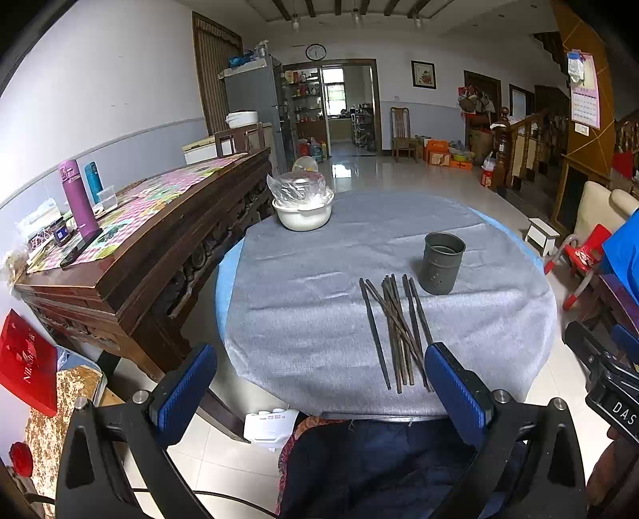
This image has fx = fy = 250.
Please estimate how far point [477, 149] lies from the glossy floor at [344, 168]. Report lengths in metres. 2.72
distance camera point [414, 427]
Report lengths in metres. 0.26
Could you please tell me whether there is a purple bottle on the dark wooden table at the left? Yes, a purple bottle is standing on the dark wooden table at the left.
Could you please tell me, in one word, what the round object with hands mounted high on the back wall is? Clock
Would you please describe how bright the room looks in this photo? The room looks brightly lit, with its pale walls and shiny floor clearly visible.
